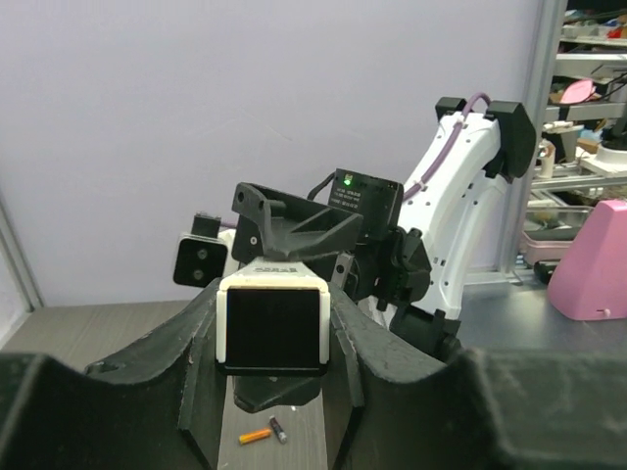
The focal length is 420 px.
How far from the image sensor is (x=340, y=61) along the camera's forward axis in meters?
0.724

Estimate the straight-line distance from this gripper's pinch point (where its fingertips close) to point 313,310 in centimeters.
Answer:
4.2

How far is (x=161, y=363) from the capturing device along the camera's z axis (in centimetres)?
7.4

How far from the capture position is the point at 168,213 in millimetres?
819

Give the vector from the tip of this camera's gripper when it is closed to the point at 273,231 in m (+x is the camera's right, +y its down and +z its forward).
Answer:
(-0.007, -0.021, 0.084)

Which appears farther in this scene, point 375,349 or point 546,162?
point 546,162

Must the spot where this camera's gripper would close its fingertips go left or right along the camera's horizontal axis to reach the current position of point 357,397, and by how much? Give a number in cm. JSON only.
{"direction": "right", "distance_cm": 2.3}

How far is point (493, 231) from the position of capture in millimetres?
889

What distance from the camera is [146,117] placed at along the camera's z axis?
0.739m

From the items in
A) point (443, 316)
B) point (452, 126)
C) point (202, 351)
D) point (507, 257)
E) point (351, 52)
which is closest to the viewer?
point (202, 351)

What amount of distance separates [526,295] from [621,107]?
0.424 meters

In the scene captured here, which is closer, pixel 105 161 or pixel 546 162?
pixel 105 161

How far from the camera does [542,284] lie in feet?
2.849

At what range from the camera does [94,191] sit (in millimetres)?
791

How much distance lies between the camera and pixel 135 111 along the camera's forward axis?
28.87 inches

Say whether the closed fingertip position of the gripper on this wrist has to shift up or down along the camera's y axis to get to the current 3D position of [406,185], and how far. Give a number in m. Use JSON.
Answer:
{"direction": "up", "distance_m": 0.074}

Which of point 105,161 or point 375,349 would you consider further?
point 105,161

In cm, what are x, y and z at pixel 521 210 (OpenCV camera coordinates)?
(40.5, -4.9, 85.9)

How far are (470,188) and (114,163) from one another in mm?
620

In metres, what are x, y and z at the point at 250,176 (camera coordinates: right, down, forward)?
(-0.121, -0.111, 0.798)

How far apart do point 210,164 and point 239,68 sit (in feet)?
0.590

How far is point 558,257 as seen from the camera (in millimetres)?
898

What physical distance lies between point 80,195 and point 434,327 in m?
0.683

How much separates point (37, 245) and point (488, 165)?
847 millimetres

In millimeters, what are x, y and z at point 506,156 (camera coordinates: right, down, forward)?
(231, -95, 529)

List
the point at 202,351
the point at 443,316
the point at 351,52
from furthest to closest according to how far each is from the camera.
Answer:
the point at 351,52, the point at 443,316, the point at 202,351

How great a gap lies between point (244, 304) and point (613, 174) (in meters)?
1.454
